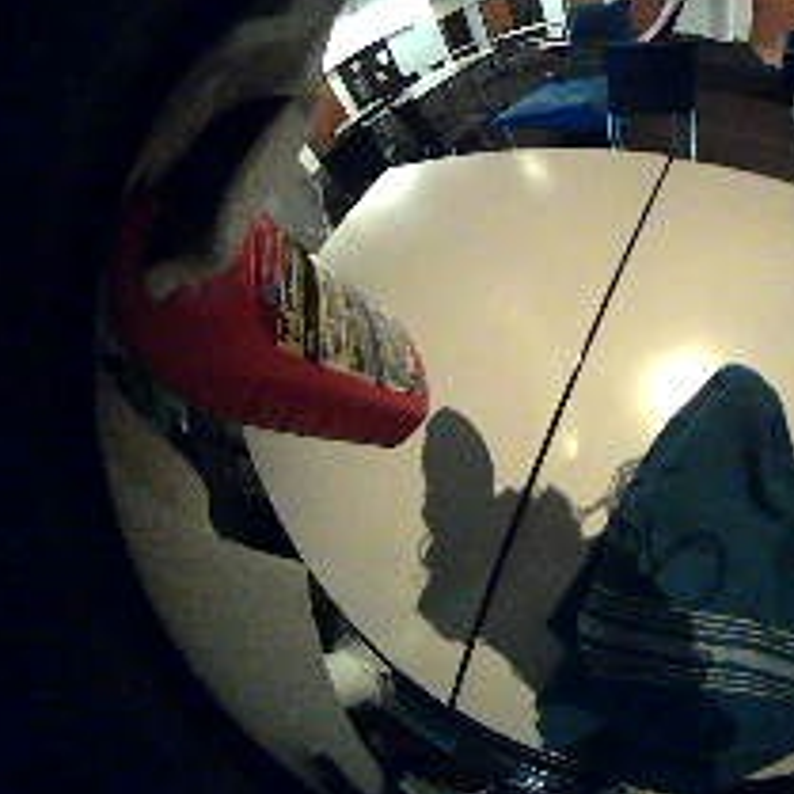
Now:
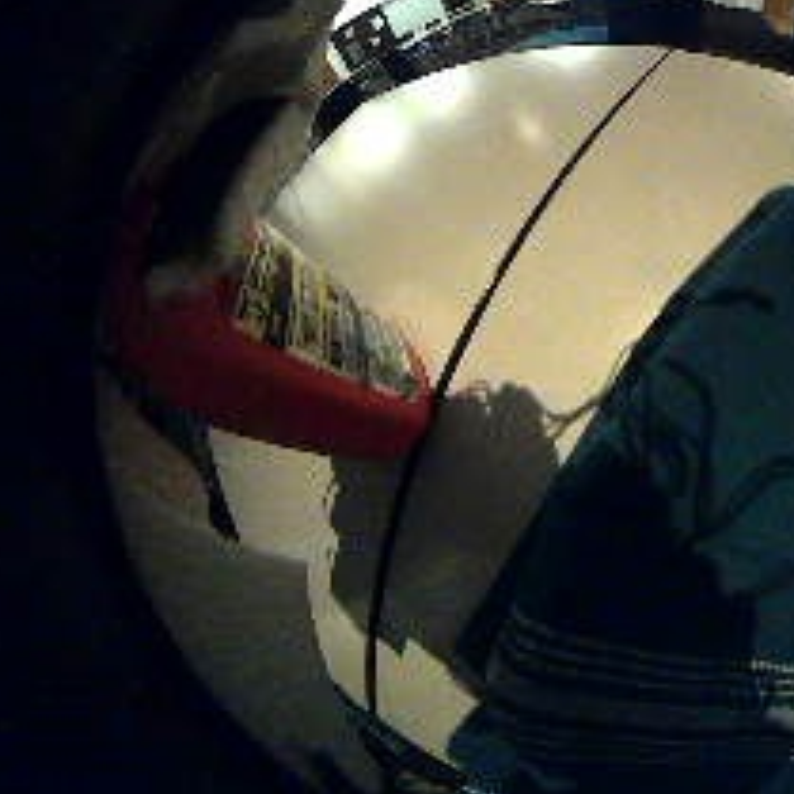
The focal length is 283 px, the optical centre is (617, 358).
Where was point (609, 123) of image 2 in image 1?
[626, 267]
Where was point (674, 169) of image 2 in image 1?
[671, 315]
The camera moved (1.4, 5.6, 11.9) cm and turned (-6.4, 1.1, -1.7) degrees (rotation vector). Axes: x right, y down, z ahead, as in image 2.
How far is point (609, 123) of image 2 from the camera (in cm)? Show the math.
Match in image 1: (626, 267)
Lens distortion: too large to triangulate
Estimated depth ≈ 20.0 cm
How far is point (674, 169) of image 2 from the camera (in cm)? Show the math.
Match in image 1: (671, 315)
Lens distortion: too large to triangulate
Estimated depth ≈ 17.6 cm
